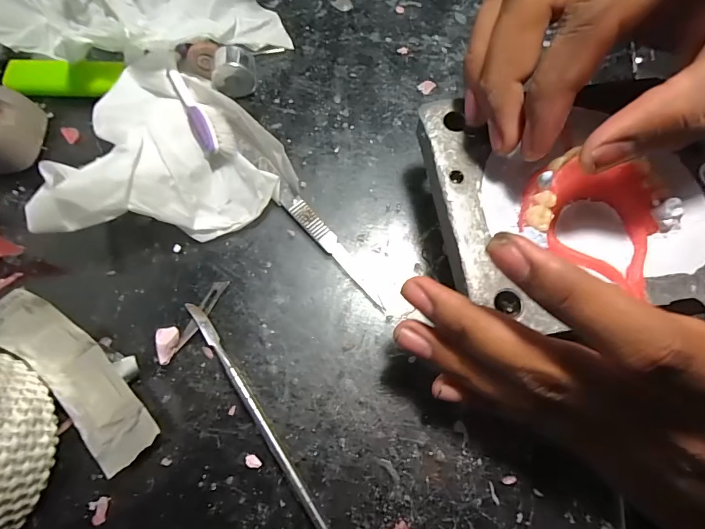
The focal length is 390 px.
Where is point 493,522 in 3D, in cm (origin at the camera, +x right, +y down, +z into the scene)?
(5.8, 10.7, 16.0)

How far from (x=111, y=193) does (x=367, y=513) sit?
0.571 ft

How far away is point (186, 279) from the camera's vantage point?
0.195 meters

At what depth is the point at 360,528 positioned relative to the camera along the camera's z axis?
158mm

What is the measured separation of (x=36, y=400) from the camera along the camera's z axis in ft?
0.512

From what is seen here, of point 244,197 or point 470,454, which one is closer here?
point 470,454

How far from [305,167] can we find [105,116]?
4.01 inches

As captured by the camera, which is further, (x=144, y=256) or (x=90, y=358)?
(x=144, y=256)

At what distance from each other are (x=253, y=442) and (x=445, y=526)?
0.286 ft

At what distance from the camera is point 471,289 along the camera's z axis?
0.155m

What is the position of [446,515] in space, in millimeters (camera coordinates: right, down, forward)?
(39, 104, 160)

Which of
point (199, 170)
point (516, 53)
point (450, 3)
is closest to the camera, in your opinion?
point (516, 53)

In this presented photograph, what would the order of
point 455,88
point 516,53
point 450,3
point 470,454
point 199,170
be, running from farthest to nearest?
point 450,3 → point 455,88 → point 199,170 → point 470,454 → point 516,53

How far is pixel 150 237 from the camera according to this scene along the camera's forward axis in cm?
20.1

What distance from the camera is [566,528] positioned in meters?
0.161

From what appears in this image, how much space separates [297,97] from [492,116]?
0.427 ft

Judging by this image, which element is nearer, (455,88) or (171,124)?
(171,124)

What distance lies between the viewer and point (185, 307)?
0.615 feet

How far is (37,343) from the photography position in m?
0.170

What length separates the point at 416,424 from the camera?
0.173m

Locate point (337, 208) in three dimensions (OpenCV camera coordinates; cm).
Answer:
(-0.8, -3.1, 21.3)

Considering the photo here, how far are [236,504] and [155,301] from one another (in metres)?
0.100

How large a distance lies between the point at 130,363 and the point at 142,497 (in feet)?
0.180
